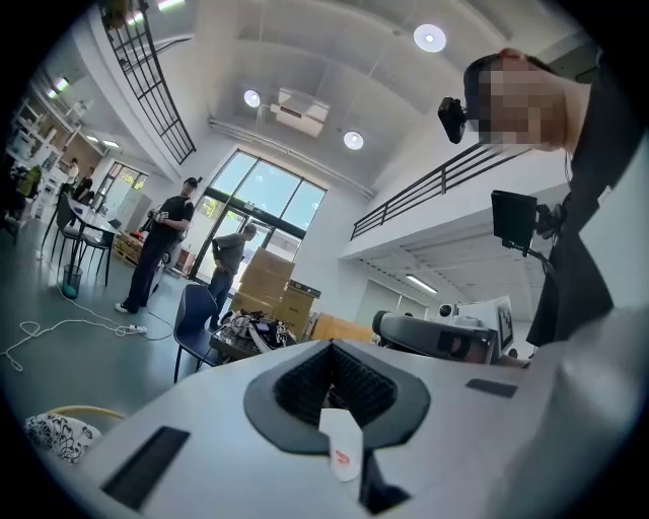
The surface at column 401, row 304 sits 4.93 metres from the camera.
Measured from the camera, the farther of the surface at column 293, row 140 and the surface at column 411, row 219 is the surface at column 293, row 140.
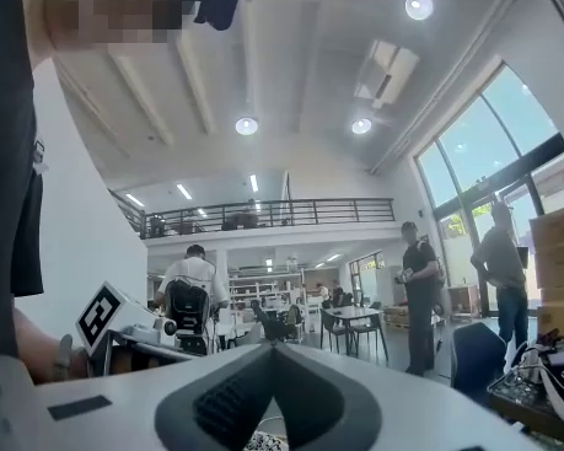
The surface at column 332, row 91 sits 4.46 metres from the camera.
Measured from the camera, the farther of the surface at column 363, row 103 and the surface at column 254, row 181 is the surface at column 254, row 181.
